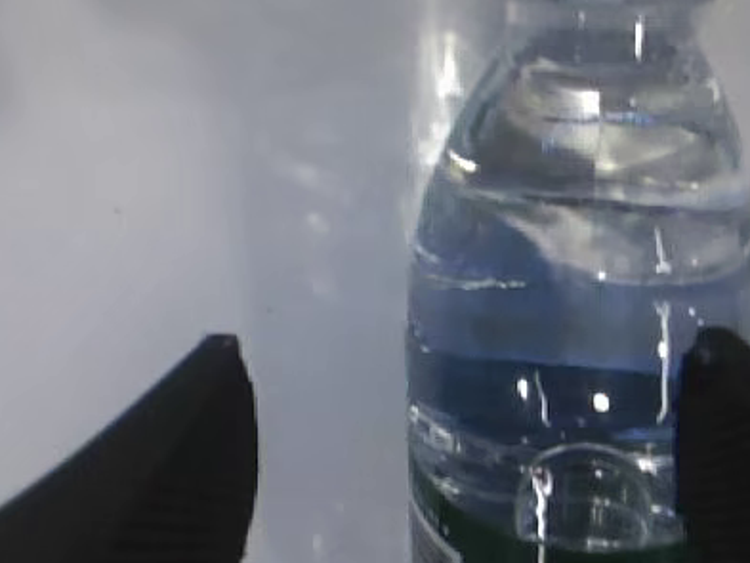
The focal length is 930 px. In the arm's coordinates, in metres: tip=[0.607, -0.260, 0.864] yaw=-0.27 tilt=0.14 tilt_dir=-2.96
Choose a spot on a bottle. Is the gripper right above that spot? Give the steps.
Bottle: pixel (590, 294)
Where the gripper would land: (495, 140)
Gap right in the picture ~ 0.017 m
Gap up in the picture ~ -0.006 m
Picture right, in the arm's axes = (cos(yaw), sin(yaw)) = (cos(-0.27), sin(-0.27)) = (0.964, -0.267)
Picture up, in the arm's axes = (-sin(yaw), cos(yaw)) = (0.267, 0.964)
Move = gap right * picture right + gap up * picture up = 0.017 * (0.964, -0.267) + (-0.006) * (0.267, 0.964) = (0.015, -0.010) m
New position = tip + move = (0.607, -0.260) + (0.015, -0.010) = (0.622, -0.270) m
Distance to move = sqrt(0.015**2 + (-0.010)**2) = 0.018 m
Lined up (within 0.02 m)? 0.018 < 0.02, so yes
